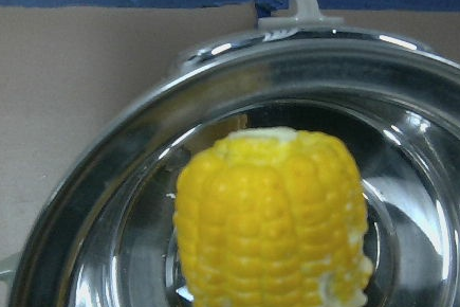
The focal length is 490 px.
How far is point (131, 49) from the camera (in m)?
0.284
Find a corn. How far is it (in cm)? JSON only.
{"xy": [272, 212], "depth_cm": 12.3}
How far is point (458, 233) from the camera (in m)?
0.242
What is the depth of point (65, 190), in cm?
16.7
